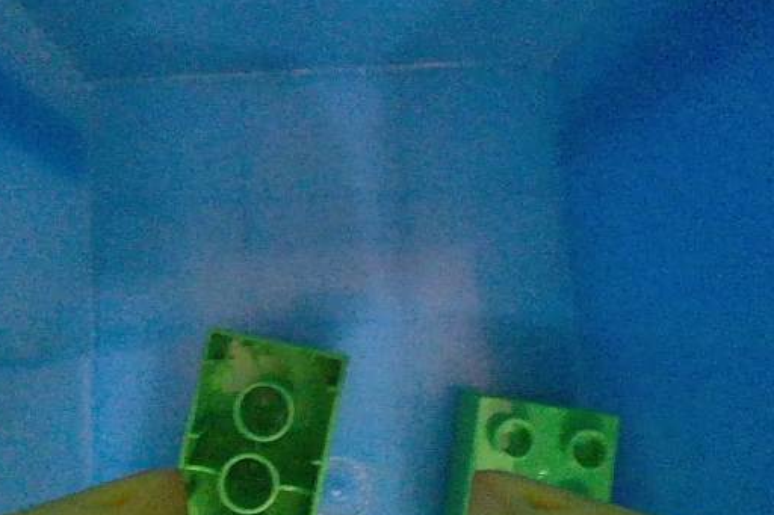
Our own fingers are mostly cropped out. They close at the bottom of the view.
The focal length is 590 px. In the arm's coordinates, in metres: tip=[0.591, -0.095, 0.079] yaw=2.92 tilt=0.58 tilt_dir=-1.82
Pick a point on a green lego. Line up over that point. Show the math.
Green lego: at (265, 407)
Going straight down, the gripper lands at: (322, 460)
Gap right in the image ≈ -0.014 m
Gap up in the image ≈ 0.011 m
Image right, in the arm's axes = (cos(yaw), sin(yaw)) = (cos(2.92), sin(2.92)) = (-0.976, 0.220)
Image up, in the arm's axes = (-sin(yaw), cos(yaw)) = (-0.220, -0.976)
Move = gap right × image right + gap up × image up = -0.014 × (-0.976, 0.220) + 0.011 × (-0.220, -0.976) = (0.011, -0.014) m
New position = tip + move = (0.591, -0.095) + (0.011, -0.014) = (0.602, -0.109) m
Distance to move = √(0.011² + (-0.014)²) = 0.018 m
Lined up before moving (within 0.02 m)? 0.018 < 0.02, so yes
